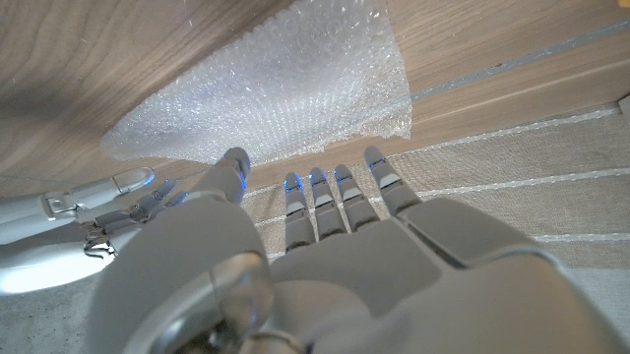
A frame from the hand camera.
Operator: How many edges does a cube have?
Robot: Twelve edges
Operator: Find the distance between pixel <284, 67> and the camera.
Robot: ~9 inches
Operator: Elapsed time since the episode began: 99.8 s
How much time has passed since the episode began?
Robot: 99.8 seconds
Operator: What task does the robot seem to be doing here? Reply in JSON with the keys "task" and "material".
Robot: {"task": "handling or laying out packing material on a wooden surface", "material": "bubble wrap"}
Operator: Assess if the bubble wrap located at <286, 89> is at a larger distance from the camera than pixel <213, 136>.
Robot: No
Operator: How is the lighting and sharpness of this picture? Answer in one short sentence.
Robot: The scene is fairly well lit but a little soft, with a bright glare on the metallic part at the left.
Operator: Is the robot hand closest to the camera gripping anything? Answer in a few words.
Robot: No, nothing clearly gripped
Operator: camera to pixel <364, 179> distance pls
Robot: ~25 inches
